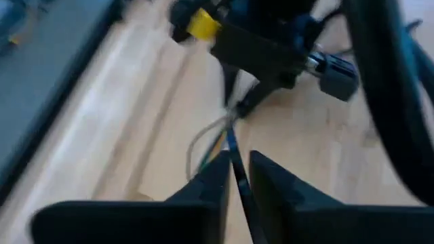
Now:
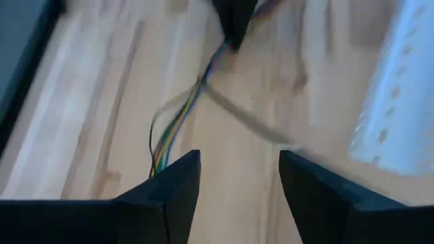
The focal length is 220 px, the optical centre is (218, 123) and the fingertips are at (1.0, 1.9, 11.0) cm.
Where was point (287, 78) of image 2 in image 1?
[357, 126]
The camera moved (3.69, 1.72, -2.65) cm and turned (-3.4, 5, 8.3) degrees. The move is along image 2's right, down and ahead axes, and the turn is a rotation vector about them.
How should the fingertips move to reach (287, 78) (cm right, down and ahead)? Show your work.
In image 1: (357, 126)
Lens distortion: small
Without the rotation = (357, 126) rotated by (3.4, -5, -8.3) degrees = (330, 95)
Shift in x = 330 − 287 = 43 px
Pixels from centre = 330 − 218 = 112 px
Depth = (focal length × move right − pixels from centre × move ahead) / shift = (220 × 3.69 − 112 × (-2.65)) / 43 = (811.8 − (-296.8)) / 43 = 1108.6 / 43 = 25.8 cm
Right of the camera = (x − centre x) × depth / focal length = (287 − 218) × 25.8 / 220 = 8.1 cm
Down from the camera = (y − centre y) × depth / focal length = (78 − 123) × 25.8 / 220 = -5.3 cm
Offset = (right, down, depth) − fingertips = (8.1, -5.3, 25.8) − (1.0, 1.9, 11.0) = (7.1, -7.2, 14.8) cm
Would closing now pinch that exact spot? no
